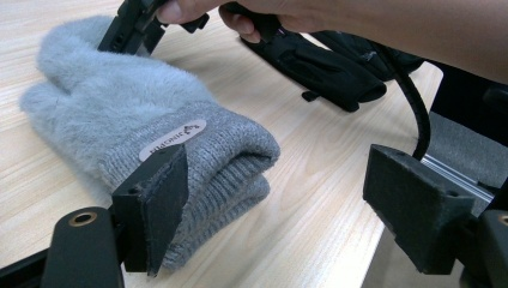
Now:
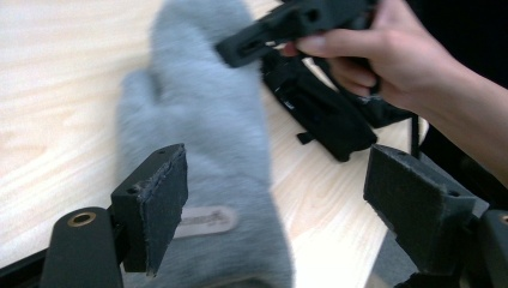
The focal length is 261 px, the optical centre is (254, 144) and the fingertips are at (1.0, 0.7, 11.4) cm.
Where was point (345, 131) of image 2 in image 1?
[350, 85]
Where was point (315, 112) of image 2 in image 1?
[316, 73]
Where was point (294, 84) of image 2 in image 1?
[292, 53]
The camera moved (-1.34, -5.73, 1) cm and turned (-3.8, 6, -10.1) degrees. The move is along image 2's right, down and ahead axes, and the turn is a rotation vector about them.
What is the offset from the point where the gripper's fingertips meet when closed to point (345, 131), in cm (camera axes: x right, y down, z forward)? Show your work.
Match in image 1: (350, 85)
Lens distortion: small
Without the rotation = (350, 85) rotated by (3.8, -6, 10.1) degrees = (331, 84)
Parallax in y = 84 − 131 = -47 px
Pixels from centre = 84 − 144 = -60 px
Depth = (focal length × move down − pixels from centre × move ahead) ÷ parallax = (261 × (-5.73) − (-60) × 1) ÷ (-47) = (-1495.53 − (-60)) ÷ (-47) = -1435.53 ÷ (-47) = 30.5 cm
Right of the camera = (x − centre x) × depth ÷ focal length = (345 − 254) × 30.5 ÷ 261 = 10.6 cm
Down from the camera = (y − centre y) × depth ÷ focal length = (131 − 144) × 30.5 ÷ 261 = -1.5 cm
From the fingertips = (right, down, depth) − fingertips = (10.6, -1.5, 30.5) − (1.0, 0.7, 11.4) = (9.6, -2.2, 19.1) cm
Is that point where the fingertips would close? no
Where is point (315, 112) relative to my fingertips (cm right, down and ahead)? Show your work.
Match in image 1: (316, 73)
Lens distortion: small
Without the rotation = (316, 73) rotated by (3.8, -6, 10.1) degrees = (302, 66)
Parallax in y = 66 − 112 = -46 px
Pixels from centre = 66 − 144 = -78 px
Depth = (focal length × move down − pixels from centre × move ahead) ÷ parallax = (261 × (-5.73) − (-78) × 1) ÷ (-46) = (-1495.53 − (-78)) ÷ (-46) = -1417.53 ÷ (-46) = 30.8 cm
Right of the camera = (x − centre x) × depth ÷ focal length = (315 − 254) × 30.8 ÷ 261 = 7.2 cm
Down from the camera = (y − centre y) × depth ÷ focal length = (112 − 144) × 30.8 ÷ 261 = -3.8 cm
From the fingertips = (right, down, depth) − fingertips = (7.2, -3.8, 30.8) − (1.0, 0.7, 11.4) = (6.2, -4.5, 19.4) cm
Is that point where the fingertips would close? no
